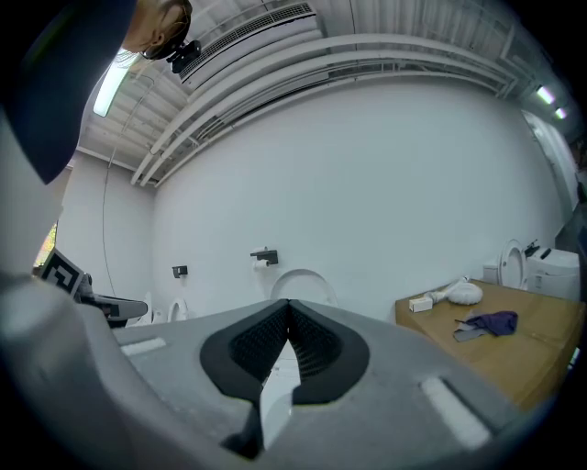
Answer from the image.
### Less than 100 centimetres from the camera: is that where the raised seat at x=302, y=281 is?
Yes

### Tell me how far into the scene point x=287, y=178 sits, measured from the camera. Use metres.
Depth: 0.999 metres.

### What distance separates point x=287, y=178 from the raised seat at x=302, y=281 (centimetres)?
About 73.1 centimetres.

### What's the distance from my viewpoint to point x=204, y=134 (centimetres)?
Roughly 125.7 centimetres from the viewpoint.

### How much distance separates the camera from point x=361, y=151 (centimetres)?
84.0 centimetres or so.

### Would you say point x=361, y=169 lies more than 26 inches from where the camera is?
Yes

